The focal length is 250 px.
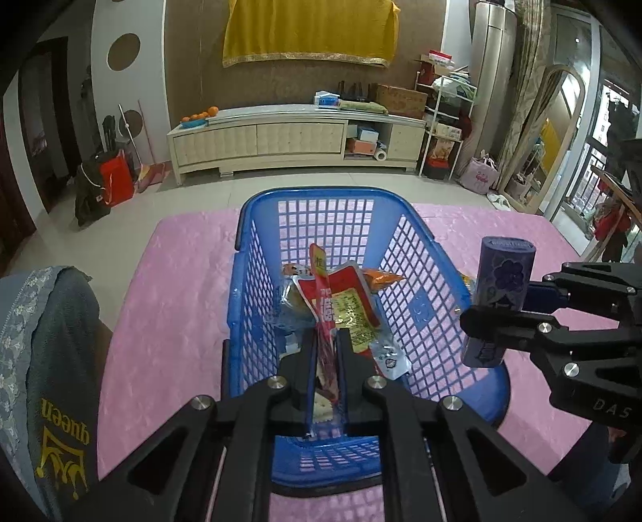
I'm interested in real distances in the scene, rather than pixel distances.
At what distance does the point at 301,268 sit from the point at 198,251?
19.7cm

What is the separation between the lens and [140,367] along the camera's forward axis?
21.9 centimetres

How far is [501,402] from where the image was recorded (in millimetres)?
109

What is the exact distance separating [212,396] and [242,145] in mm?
1477

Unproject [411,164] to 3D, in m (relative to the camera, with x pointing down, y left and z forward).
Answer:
(-0.797, -0.648, 1.654)

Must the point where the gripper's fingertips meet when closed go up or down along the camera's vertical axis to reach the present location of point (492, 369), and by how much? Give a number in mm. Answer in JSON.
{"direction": "down", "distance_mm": 34}

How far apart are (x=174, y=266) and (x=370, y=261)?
0.298m

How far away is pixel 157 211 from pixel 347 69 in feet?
5.230

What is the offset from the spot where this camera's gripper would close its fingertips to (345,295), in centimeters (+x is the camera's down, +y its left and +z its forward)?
(-0.7, -2.3, 14.1)

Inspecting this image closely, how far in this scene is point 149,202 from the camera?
1.248m

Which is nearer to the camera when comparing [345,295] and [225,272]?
[345,295]

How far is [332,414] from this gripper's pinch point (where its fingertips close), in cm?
13.0

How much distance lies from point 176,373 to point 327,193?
269 mm

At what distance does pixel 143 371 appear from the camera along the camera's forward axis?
21.6 cm

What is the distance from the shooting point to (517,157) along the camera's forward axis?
4.869 ft

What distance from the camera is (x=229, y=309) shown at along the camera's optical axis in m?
0.148

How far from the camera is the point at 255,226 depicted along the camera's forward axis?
24.5 cm

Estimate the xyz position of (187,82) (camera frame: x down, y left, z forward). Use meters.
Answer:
(-1.325, 0.973, 1.150)

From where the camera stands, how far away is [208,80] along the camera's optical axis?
1188 mm

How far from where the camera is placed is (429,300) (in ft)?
0.709

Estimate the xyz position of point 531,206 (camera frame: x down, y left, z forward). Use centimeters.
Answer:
(-53.5, -174.8, 147.9)

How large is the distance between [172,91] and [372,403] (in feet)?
6.721

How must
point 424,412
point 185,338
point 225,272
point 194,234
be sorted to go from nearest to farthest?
point 424,412
point 185,338
point 225,272
point 194,234

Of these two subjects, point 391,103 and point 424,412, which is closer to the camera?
point 424,412

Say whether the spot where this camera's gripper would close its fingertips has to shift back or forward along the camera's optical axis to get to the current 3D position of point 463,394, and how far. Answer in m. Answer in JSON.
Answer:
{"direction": "forward", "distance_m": 0.022}

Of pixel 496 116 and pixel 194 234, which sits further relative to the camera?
pixel 496 116

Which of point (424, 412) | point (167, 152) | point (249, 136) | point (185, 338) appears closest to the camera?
point (424, 412)
